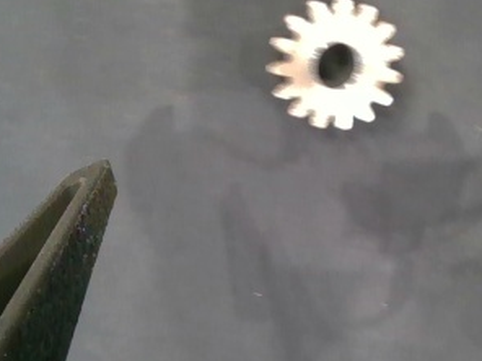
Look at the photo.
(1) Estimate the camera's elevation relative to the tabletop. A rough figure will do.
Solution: 0.20m
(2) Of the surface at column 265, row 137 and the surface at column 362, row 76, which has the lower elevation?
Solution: the surface at column 265, row 137
